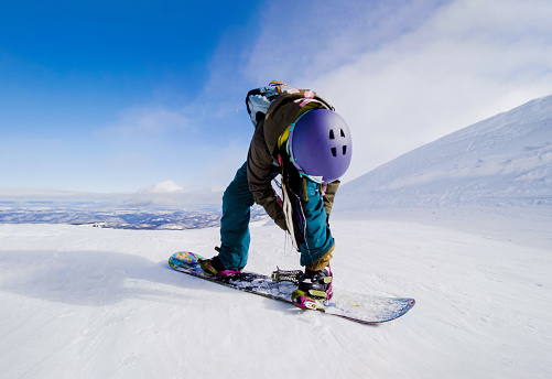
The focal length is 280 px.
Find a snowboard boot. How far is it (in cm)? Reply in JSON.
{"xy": [313, 289], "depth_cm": 125.8}
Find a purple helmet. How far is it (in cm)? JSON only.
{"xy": [321, 144], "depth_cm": 108.4}
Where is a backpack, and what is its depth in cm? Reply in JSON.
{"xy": [263, 99], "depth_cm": 133.7}
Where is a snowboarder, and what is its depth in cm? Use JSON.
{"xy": [304, 183], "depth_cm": 122.1}
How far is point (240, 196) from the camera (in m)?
1.57
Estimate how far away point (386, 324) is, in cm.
108.8
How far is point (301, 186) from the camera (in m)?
1.23
